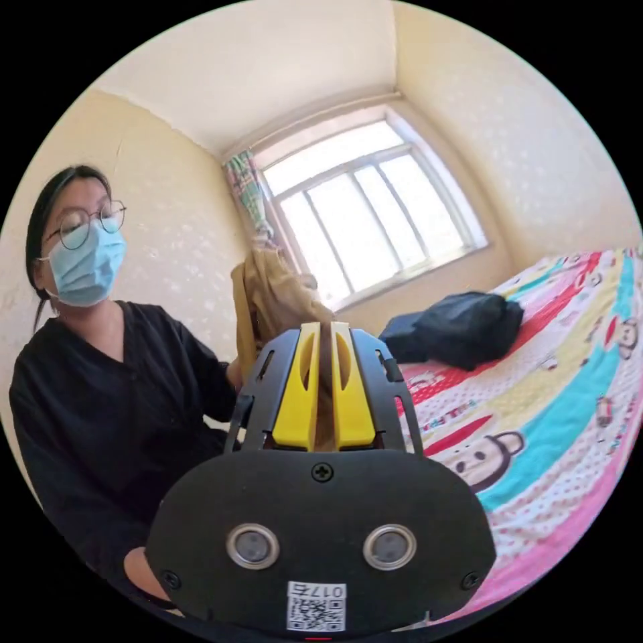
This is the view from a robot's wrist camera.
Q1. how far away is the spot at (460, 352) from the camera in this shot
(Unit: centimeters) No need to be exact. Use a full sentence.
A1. From the lens, the spot at (460, 352) is about 51 cm away.

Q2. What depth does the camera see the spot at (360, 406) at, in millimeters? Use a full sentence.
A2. Relative to the camera, the spot at (360, 406) sits at a depth of 69 mm.

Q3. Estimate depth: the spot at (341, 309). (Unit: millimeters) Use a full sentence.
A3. In camera coordinates, the spot at (341, 309) has a depth of 1640 mm.

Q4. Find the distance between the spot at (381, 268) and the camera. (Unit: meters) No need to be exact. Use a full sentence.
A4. The spot at (381, 268) is at a depth of 1.72 m.

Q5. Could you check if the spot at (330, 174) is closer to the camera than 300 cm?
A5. yes

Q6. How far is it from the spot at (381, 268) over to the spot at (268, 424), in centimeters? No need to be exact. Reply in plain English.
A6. Straight-line distance, the spot at (381, 268) to the spot at (268, 424): 187 cm.

